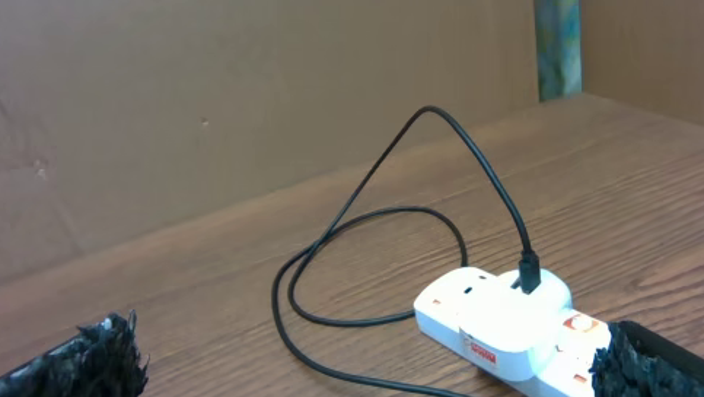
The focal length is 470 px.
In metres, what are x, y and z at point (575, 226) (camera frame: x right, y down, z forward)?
(0.201, 0.026, 0.417)

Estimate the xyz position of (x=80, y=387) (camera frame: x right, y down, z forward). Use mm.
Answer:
(-44, 31, 81)

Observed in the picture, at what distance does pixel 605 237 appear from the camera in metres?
0.394

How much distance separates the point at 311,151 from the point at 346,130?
0.054 metres

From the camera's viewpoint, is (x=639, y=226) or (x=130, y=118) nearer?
(x=639, y=226)

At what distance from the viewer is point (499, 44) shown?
0.646 m

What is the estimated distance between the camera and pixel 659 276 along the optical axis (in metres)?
0.341

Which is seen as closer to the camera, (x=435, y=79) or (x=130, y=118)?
(x=130, y=118)

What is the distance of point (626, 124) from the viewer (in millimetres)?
569

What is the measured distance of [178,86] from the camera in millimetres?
563

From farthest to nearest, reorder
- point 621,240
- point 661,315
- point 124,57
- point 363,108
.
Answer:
point 363,108, point 124,57, point 621,240, point 661,315

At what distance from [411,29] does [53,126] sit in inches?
17.40

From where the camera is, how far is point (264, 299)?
0.436 m

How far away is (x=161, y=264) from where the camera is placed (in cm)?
54.0

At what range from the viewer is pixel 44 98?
0.533 m

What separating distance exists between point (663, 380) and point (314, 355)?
1.013ft

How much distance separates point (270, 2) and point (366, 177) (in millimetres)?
236

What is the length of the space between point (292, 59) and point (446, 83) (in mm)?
217

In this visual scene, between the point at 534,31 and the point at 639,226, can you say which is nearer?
the point at 639,226

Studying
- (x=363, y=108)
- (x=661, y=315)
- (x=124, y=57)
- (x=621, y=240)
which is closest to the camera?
(x=661, y=315)

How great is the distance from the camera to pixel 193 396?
14.08 inches

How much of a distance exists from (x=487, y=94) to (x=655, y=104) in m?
0.216

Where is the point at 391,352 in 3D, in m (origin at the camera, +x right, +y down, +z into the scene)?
(0.029, 0.110, 0.345)
